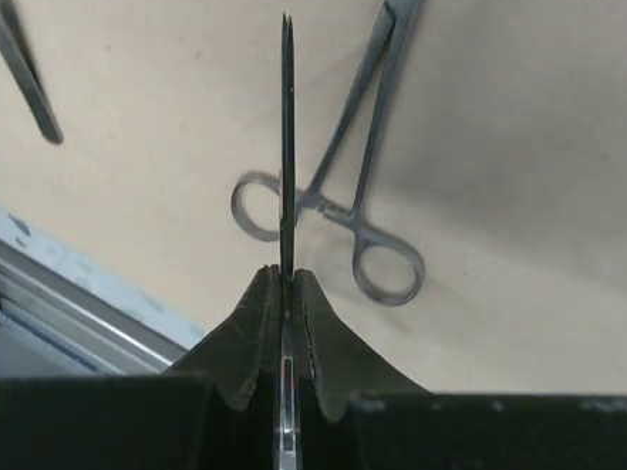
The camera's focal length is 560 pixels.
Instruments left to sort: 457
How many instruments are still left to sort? 457 instruments
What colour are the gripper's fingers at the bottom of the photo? Black or dark grey
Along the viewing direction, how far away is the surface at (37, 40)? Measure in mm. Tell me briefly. 192 millimetres, roughly.
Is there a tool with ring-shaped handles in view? Yes, there is.
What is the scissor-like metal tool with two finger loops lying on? It is lying on a pale, flat surface.
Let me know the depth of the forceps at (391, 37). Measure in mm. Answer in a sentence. I'd estimate 135 millimetres.
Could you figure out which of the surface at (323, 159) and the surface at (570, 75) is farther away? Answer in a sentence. The surface at (323, 159) sits farther back.
